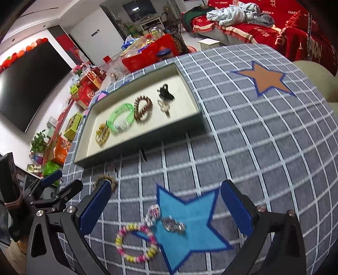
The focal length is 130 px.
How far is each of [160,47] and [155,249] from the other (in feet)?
2.940

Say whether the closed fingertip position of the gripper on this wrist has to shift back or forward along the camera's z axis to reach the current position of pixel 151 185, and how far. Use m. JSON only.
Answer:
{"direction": "forward", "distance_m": 0.058}

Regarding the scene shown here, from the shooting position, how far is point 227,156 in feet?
0.539

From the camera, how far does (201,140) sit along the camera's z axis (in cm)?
19.3

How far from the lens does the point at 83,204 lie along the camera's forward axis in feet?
0.230

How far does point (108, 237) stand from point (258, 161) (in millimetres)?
261

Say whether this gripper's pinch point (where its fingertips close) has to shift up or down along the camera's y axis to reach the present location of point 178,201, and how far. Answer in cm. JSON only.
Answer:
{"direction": "down", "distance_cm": 3.9}

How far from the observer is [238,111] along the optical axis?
0.625 feet

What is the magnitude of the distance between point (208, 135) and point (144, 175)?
0.386ft

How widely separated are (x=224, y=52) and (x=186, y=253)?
49.5cm

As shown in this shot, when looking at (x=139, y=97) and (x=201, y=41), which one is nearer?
(x=139, y=97)

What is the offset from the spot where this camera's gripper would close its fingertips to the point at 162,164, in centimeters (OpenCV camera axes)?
(-0.6, -0.6, 6.9)

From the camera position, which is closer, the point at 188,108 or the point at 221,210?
the point at 221,210

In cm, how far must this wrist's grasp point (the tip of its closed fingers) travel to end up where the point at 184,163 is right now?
6.2

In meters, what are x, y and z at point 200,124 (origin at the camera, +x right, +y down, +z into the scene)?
(0.055, -0.032, 0.196)

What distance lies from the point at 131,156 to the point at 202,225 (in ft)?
0.536

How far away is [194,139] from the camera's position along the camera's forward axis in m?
0.198

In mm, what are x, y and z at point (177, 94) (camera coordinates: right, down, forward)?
(26, -108, 266)

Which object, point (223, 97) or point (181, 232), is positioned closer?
point (181, 232)

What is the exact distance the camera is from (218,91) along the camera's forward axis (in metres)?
0.230

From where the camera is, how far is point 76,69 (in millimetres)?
2114

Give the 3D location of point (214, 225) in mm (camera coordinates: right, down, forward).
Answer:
(60, 98, 127)

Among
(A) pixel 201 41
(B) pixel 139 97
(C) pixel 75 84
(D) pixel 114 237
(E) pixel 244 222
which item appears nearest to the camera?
(E) pixel 244 222

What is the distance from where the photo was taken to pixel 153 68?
15.43 inches

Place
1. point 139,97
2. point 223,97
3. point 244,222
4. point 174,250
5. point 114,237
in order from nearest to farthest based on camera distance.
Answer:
point 244,222
point 174,250
point 114,237
point 223,97
point 139,97

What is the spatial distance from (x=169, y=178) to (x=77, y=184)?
138mm

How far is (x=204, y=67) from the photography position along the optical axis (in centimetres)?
29.1
